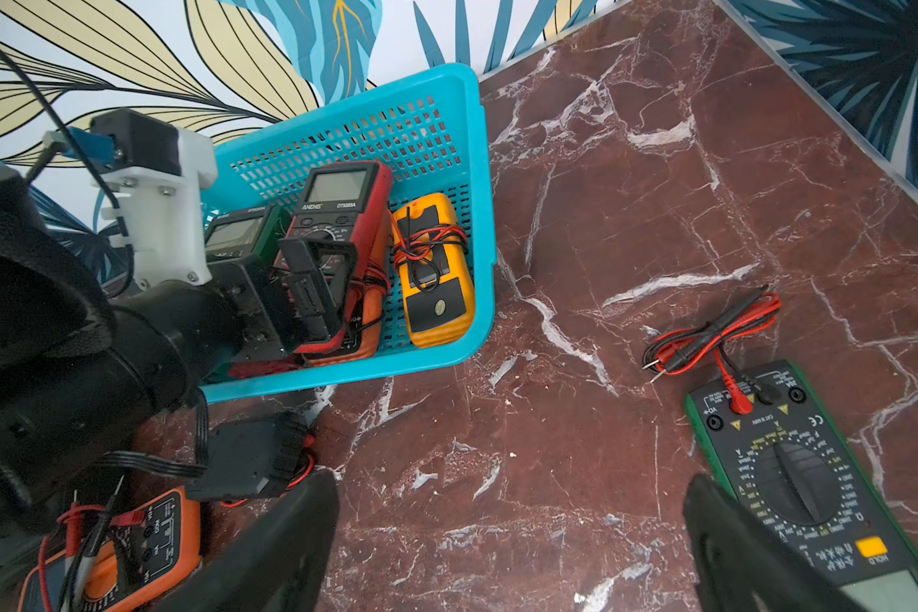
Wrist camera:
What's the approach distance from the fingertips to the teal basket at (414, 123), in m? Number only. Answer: 0.34
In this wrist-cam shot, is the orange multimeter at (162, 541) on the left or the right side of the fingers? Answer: left
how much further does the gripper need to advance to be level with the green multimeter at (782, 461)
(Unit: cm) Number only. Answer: 10
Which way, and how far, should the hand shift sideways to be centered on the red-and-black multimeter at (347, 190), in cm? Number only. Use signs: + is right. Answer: -16
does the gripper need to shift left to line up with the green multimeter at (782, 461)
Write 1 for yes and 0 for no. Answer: 0
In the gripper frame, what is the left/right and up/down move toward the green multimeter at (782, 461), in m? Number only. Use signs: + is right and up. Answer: [0.18, -0.11]
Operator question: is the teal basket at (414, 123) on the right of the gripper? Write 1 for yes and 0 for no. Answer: 0
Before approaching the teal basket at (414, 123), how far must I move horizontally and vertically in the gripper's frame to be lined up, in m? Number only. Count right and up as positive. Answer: [-0.10, 0.06]
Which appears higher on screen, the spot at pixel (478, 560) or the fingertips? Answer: the fingertips
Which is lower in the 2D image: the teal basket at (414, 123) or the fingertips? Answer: the fingertips
